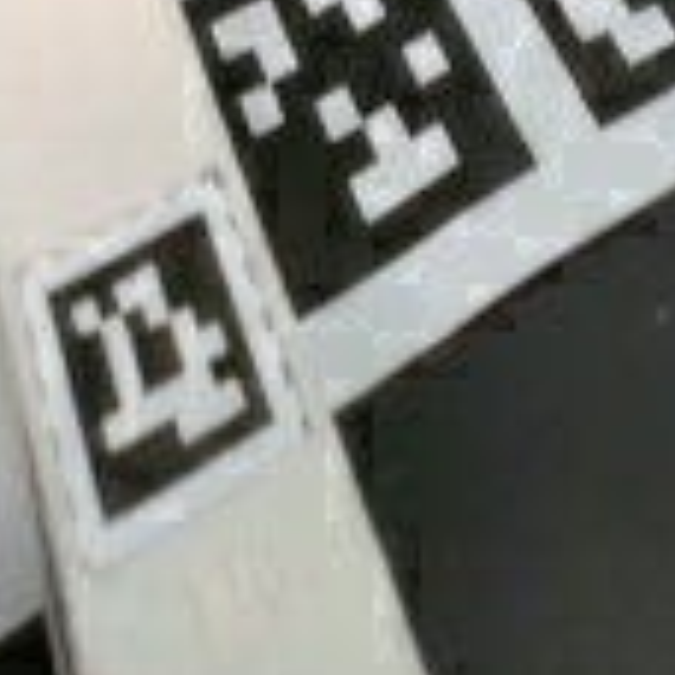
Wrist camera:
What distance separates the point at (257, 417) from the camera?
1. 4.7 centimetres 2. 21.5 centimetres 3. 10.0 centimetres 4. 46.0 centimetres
3. 10.0 centimetres
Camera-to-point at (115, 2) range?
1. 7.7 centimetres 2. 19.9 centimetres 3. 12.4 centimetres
3. 12.4 centimetres
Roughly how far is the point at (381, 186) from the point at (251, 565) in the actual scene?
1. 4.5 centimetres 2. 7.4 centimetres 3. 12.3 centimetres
2. 7.4 centimetres
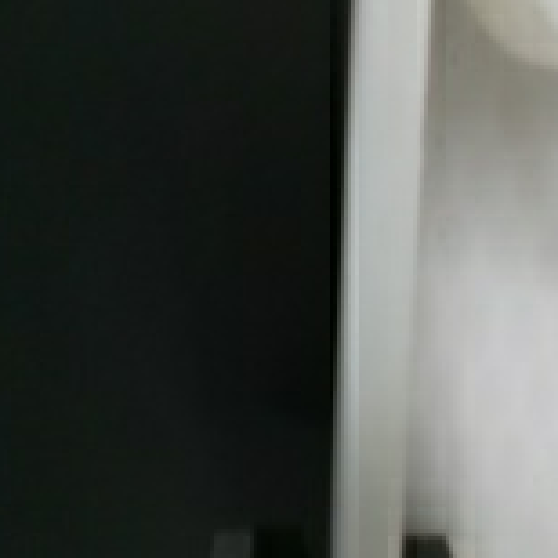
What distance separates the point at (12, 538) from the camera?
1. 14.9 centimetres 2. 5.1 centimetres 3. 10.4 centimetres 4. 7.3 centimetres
3. 10.4 centimetres
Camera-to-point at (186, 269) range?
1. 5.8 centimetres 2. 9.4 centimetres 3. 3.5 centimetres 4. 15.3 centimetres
2. 9.4 centimetres
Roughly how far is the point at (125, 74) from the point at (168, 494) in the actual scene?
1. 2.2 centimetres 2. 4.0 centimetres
2. 4.0 centimetres
